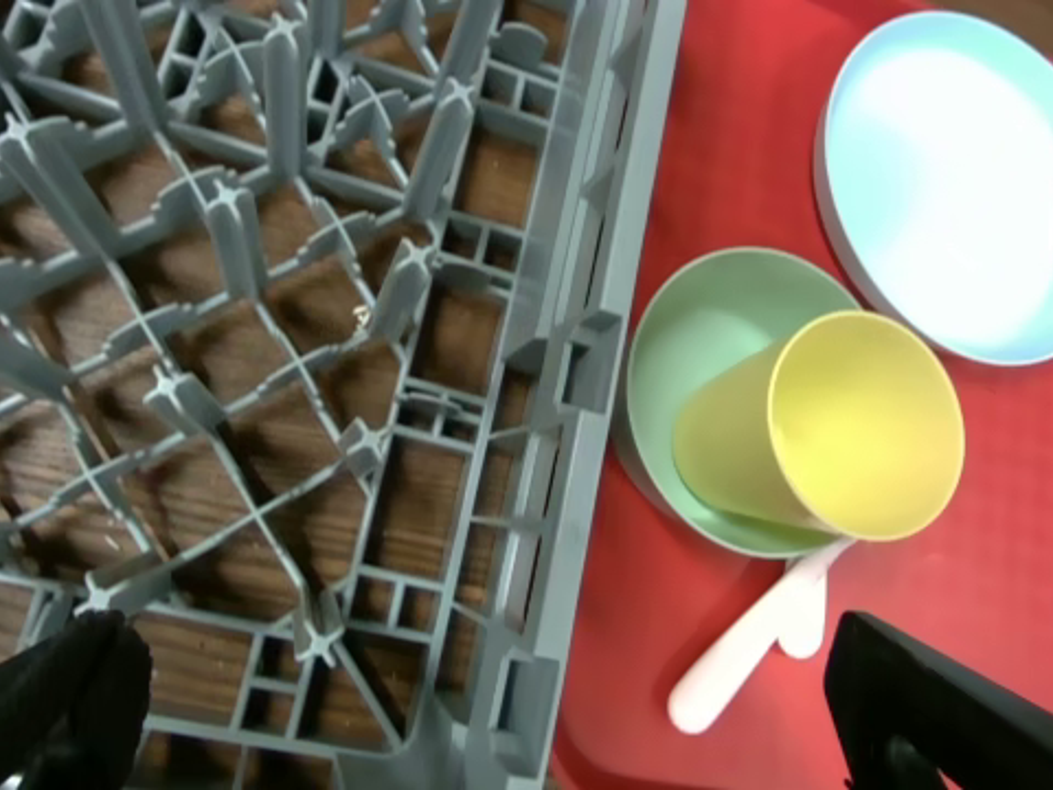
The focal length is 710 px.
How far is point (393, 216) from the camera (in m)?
0.274
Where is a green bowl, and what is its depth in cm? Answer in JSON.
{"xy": [738, 299], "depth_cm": 30.3}
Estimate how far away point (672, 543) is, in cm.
30.1
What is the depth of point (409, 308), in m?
0.224
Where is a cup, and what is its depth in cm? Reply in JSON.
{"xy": [821, 431], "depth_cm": 27.6}
